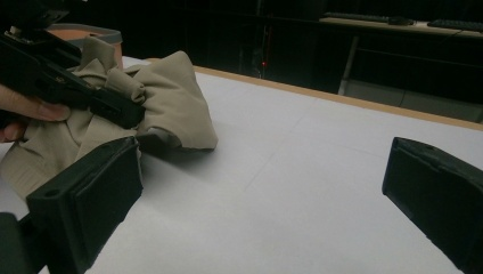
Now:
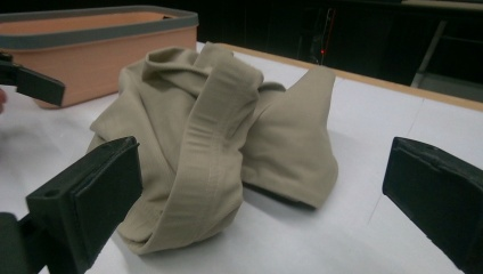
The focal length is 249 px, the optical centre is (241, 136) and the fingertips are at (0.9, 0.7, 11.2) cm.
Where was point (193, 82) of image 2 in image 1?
[96, 84]
